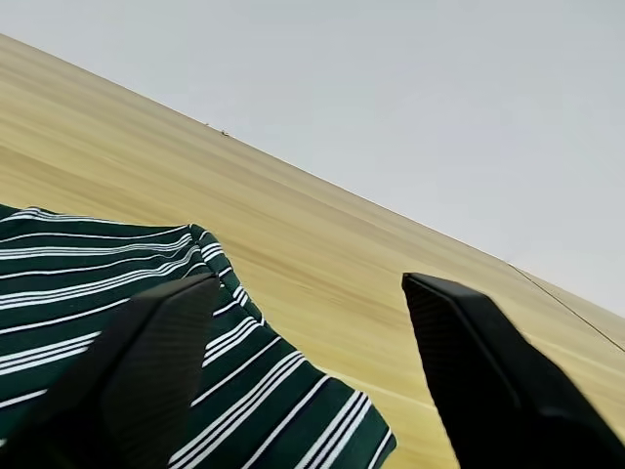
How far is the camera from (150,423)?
0.214ft

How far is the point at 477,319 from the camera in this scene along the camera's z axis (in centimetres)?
6.4

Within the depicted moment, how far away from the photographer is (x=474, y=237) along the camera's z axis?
69.1cm

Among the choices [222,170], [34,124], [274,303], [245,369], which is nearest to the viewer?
[245,369]

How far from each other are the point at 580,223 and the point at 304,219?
0.631 meters

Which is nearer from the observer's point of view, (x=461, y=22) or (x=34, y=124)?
(x=34, y=124)

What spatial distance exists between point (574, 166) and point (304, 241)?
595 millimetres

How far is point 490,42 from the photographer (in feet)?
1.626

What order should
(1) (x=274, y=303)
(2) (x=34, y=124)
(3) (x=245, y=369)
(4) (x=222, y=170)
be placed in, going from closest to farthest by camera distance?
(3) (x=245, y=369) → (1) (x=274, y=303) → (2) (x=34, y=124) → (4) (x=222, y=170)

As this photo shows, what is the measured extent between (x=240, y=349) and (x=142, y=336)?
0.137 metres

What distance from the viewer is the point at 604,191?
1.988 ft

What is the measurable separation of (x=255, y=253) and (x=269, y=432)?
18.3 cm

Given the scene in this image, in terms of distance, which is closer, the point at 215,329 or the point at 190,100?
the point at 215,329

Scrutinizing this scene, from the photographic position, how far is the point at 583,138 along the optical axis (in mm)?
563

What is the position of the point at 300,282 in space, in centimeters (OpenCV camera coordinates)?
(-1.2, 3.1, 29.7)

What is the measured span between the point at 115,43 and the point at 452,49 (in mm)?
603

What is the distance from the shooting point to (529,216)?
0.652 meters

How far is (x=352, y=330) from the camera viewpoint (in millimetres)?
263

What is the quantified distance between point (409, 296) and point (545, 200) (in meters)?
0.718

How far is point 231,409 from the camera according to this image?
15.8 centimetres

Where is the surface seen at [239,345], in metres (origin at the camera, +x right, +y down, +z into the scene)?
(-0.048, 0.061, 0.194)

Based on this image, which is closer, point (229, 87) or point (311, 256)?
point (311, 256)

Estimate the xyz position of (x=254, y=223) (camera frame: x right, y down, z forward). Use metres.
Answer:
(-0.072, -0.035, 0.365)
